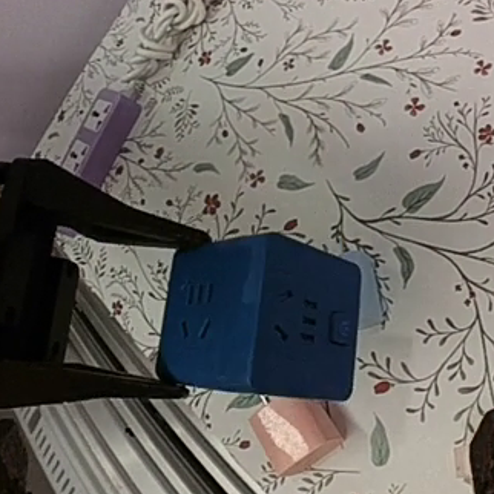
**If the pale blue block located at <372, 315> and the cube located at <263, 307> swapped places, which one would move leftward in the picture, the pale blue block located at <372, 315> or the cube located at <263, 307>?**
the pale blue block

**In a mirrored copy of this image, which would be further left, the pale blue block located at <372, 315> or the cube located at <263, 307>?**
the pale blue block

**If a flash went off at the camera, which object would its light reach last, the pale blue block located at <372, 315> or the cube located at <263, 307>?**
the pale blue block

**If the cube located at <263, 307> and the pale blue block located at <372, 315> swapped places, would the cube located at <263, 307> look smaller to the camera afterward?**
yes

